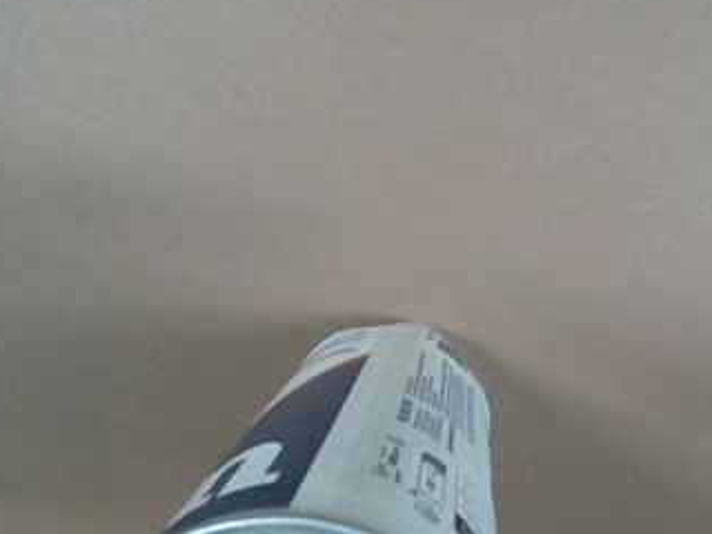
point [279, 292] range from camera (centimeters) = 34.3
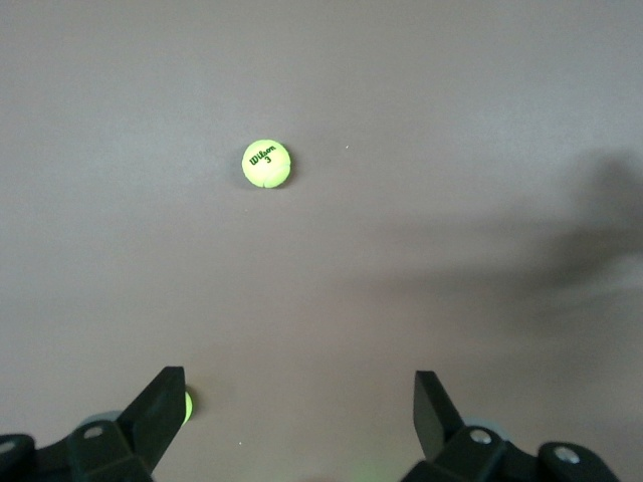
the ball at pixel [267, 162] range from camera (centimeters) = 53.6
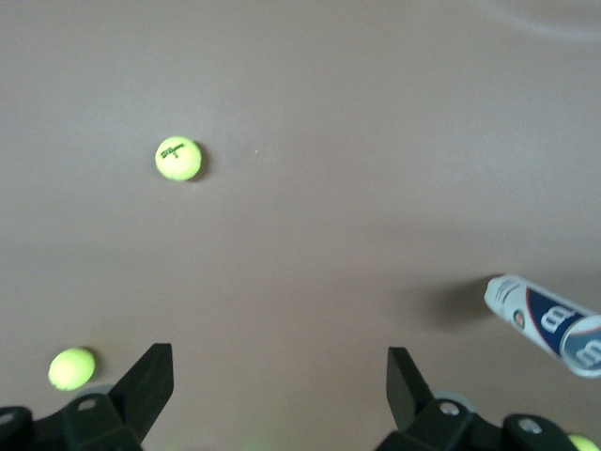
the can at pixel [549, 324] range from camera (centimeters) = 47.0
